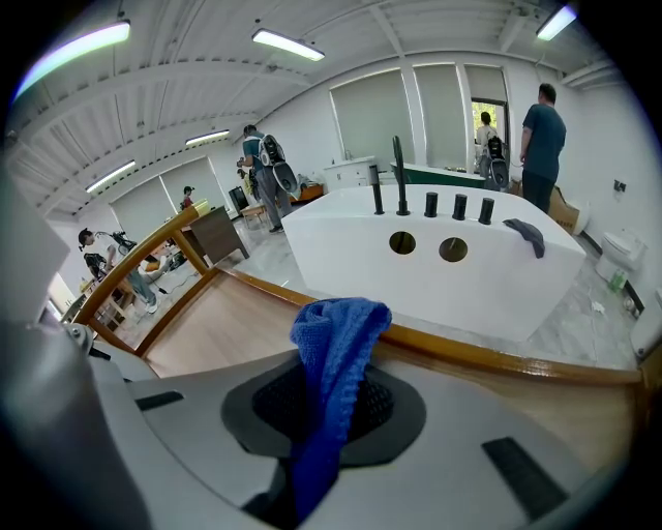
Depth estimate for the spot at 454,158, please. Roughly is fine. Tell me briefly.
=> Roughly 211 centimetres.
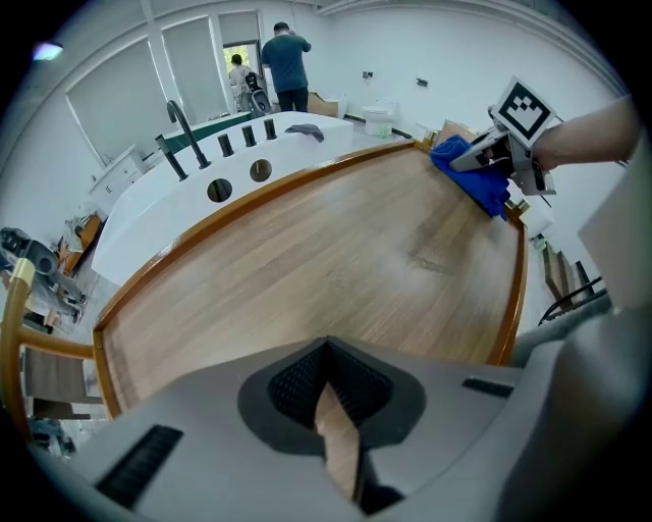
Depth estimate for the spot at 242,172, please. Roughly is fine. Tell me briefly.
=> Roughly 56 centimetres.
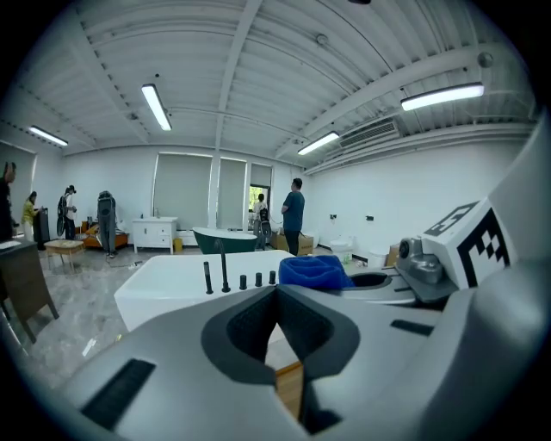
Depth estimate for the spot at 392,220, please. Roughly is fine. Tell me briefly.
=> Roughly 226 centimetres.
